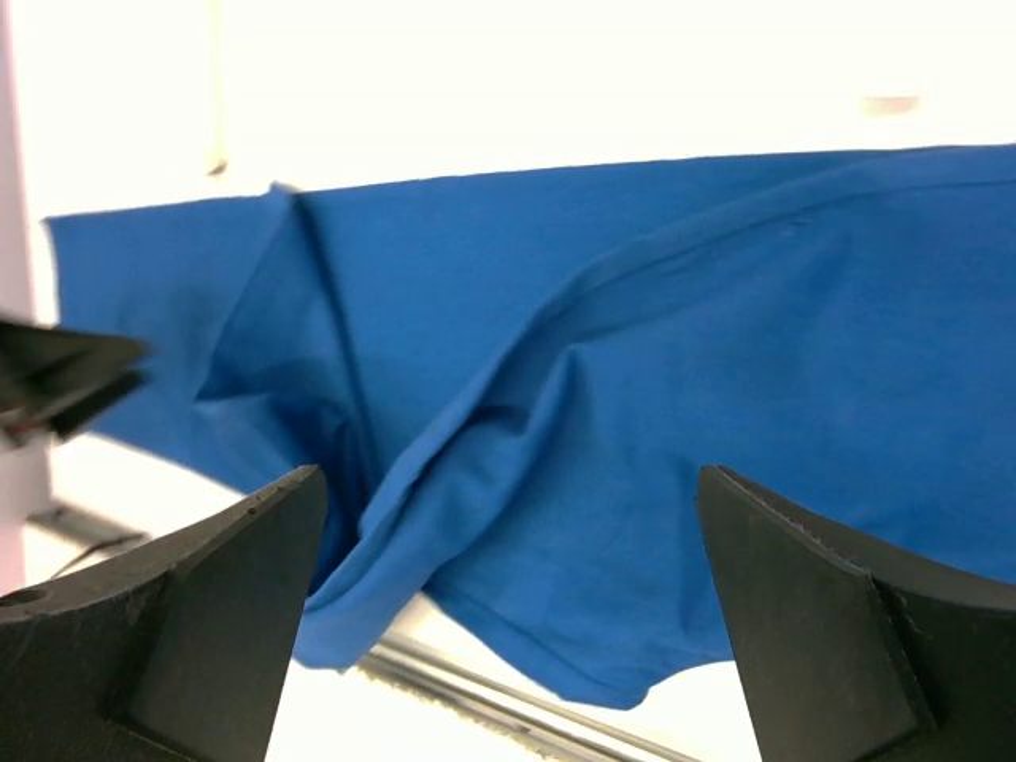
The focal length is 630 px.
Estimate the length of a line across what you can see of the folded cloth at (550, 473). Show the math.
True size ≈ 29.2 cm
Opposite edges: (530, 172), (565, 699)
Size in the image = √((565 - 530)² + (699 - 172)²) = 528 px
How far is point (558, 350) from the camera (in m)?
0.35
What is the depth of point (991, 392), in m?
0.25
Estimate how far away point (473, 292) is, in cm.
37.8
